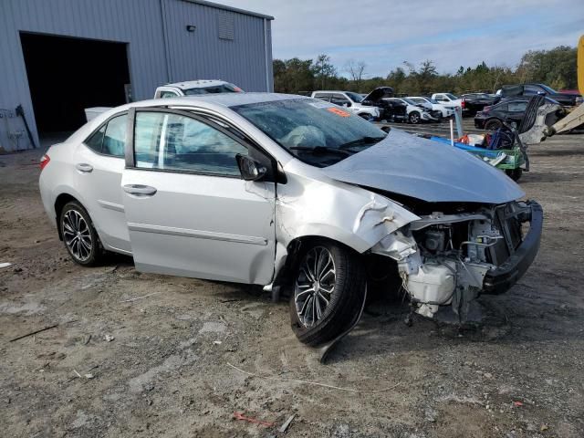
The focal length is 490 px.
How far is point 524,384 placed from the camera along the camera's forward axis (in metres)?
2.88

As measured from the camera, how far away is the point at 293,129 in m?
3.84

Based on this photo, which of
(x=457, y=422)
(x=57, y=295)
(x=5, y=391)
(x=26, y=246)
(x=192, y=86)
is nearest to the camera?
(x=457, y=422)

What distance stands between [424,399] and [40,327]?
2986 millimetres

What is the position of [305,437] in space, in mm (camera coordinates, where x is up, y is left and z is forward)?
(-1129, -68, 2553)

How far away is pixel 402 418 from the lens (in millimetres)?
2656

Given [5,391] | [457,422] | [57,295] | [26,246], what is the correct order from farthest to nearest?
[26,246] → [57,295] → [5,391] → [457,422]

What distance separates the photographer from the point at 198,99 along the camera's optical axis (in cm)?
406

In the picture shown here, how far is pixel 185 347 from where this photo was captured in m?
3.51

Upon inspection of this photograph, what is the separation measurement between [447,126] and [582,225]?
60.4ft

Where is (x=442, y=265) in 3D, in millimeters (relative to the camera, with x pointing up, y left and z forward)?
(-290, -928, 3055)

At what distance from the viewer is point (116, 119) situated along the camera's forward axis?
4555mm

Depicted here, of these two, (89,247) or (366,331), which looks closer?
(366,331)

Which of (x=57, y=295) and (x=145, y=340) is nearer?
(x=145, y=340)

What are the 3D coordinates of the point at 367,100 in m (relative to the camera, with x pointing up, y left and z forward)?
(5.74, -3.66, 24.02)

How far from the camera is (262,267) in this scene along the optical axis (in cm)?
359

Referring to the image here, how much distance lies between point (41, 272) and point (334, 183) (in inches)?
139

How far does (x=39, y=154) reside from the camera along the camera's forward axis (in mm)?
14484

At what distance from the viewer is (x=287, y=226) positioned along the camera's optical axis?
337 centimetres

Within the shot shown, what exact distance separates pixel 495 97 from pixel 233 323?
24.9 meters

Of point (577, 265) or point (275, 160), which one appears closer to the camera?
point (275, 160)

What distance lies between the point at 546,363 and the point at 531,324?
0.54 metres

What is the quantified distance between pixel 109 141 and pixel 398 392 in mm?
3317
